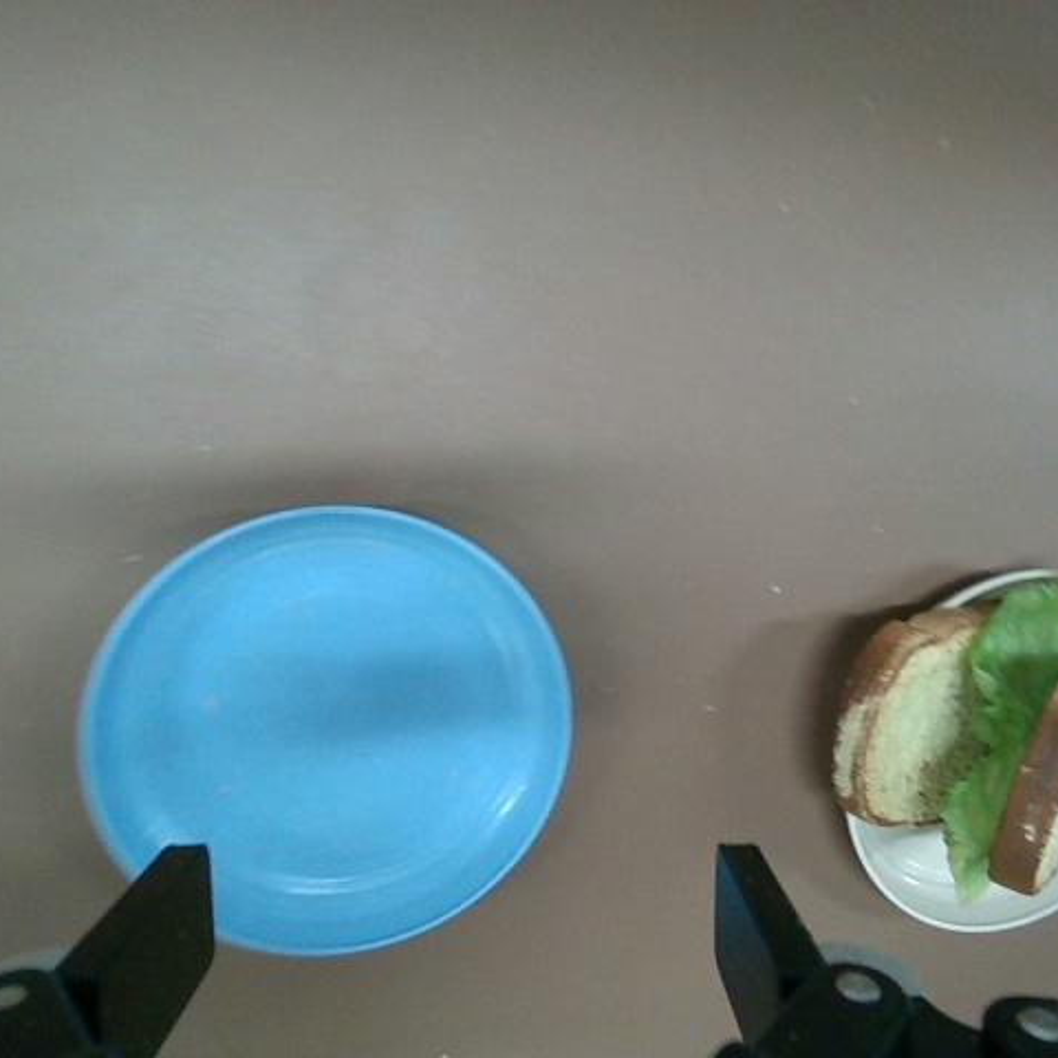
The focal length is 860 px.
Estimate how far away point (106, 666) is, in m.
0.332
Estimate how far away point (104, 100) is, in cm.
31.9
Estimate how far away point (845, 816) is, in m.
0.453
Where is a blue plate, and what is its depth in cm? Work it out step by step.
Pixel: (329, 699)
Edge pixels: (80, 730), (569, 730)
Size in pixels = 569 - 80 = 489 px
Actual size ~ 20.1 cm
Depth = focal length * actual size / size in pixels = 860 * 20.1 / 489 = 35.3 cm
